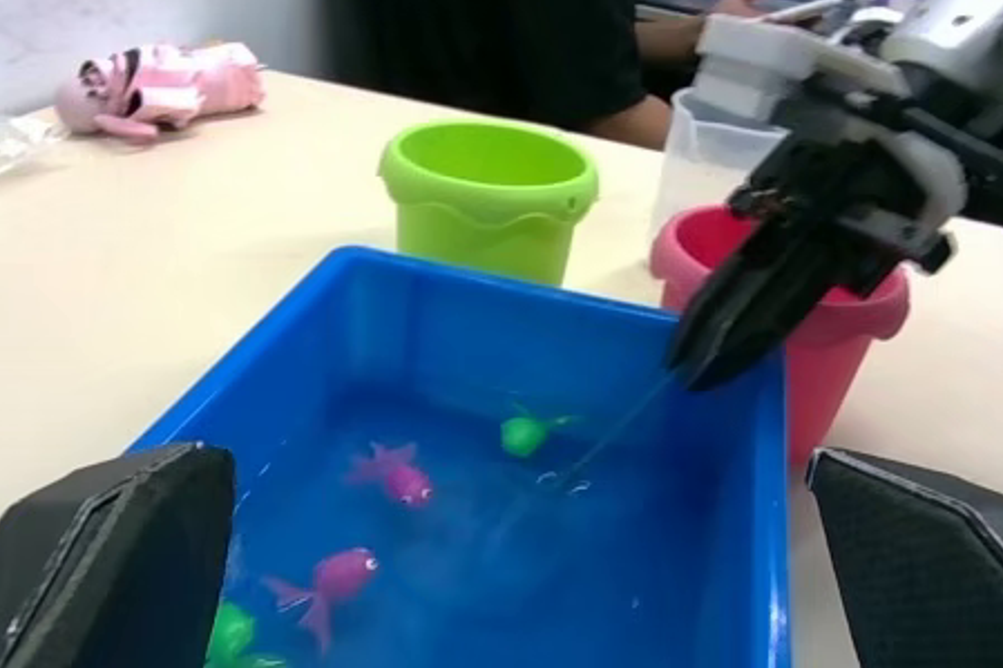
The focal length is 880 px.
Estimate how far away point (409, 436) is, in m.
0.38
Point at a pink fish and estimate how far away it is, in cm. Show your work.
Pixel: (394, 470)
Edge pixels: (368, 458), (430, 483)
Span in the image = √((430 − 368)² + (483 − 458)²) = 67 px
Actual span ≈ 2.8 cm
Depth = focal length × actual span / span in the image = 880 × 2.8 / 67 = 36.8 cm
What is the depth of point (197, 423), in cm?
26.8
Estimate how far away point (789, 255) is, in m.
0.30
